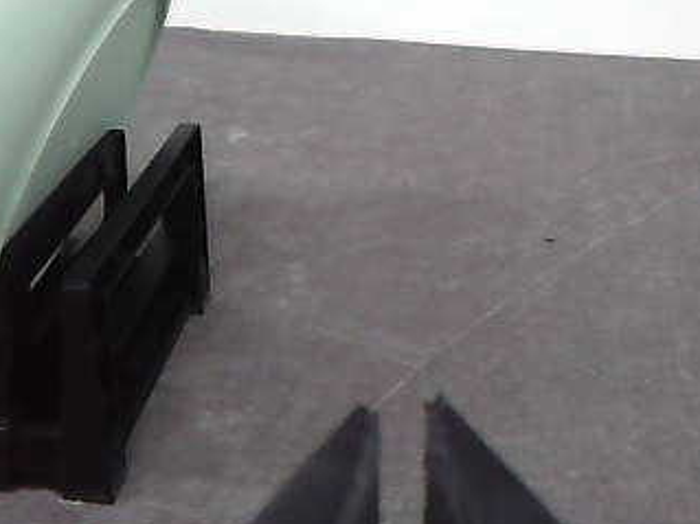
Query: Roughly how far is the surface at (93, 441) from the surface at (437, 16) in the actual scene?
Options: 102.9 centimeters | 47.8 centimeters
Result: 47.8 centimeters
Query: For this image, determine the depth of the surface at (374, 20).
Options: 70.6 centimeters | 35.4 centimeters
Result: 70.6 centimeters
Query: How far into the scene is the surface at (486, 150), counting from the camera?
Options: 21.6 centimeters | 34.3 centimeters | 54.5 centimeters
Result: 54.5 centimeters
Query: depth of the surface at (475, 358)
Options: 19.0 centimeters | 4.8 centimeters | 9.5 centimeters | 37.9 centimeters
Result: 37.9 centimeters
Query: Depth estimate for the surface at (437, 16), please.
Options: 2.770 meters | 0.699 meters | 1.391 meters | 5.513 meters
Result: 0.699 meters
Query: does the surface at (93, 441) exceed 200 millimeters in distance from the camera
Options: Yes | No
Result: Yes
